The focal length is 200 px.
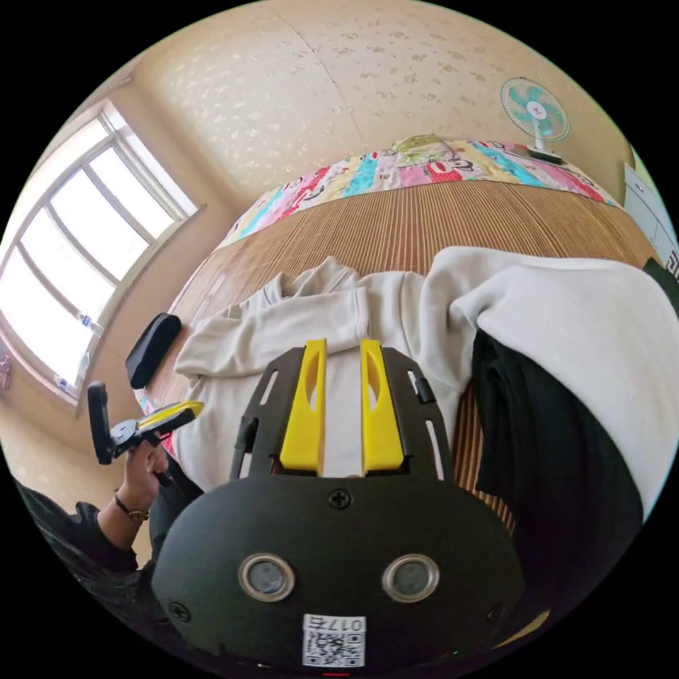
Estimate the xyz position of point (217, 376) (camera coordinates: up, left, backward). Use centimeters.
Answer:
(-7.1, 27.6, -41.0)

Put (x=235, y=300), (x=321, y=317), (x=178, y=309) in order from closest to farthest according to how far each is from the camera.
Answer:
(x=321, y=317)
(x=235, y=300)
(x=178, y=309)

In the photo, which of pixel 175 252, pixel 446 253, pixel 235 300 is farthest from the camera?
pixel 175 252

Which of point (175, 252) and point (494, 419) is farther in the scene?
point (175, 252)

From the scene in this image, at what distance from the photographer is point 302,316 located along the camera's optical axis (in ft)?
1.274

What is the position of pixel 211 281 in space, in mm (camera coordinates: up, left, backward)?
(330, 645, -871)

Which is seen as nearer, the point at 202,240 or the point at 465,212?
the point at 465,212

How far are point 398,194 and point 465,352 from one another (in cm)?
65.8

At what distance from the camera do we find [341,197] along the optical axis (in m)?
0.737

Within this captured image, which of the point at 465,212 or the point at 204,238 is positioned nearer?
the point at 465,212

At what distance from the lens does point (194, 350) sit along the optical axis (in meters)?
0.426

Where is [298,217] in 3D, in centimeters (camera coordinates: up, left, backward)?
(59.0, 17.2, -79.1)

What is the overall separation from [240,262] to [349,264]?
24.10 inches

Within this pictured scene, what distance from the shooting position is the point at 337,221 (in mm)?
619

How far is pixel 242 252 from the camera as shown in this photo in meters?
0.874

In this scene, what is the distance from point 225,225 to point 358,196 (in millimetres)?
1743

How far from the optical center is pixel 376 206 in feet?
1.917

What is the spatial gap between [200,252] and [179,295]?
29.40 inches

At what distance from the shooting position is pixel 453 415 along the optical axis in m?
0.213

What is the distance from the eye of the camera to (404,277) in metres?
0.347

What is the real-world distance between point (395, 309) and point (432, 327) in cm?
8.9

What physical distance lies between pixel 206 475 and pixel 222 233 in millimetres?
2189

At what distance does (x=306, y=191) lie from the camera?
1.027m
